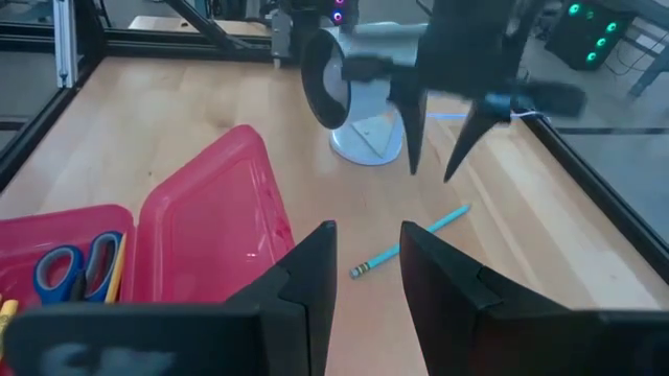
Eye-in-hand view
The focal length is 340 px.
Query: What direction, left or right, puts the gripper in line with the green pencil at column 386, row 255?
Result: right
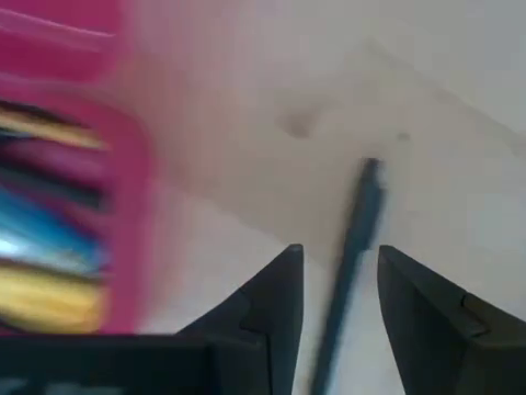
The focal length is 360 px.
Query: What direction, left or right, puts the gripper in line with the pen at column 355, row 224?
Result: right
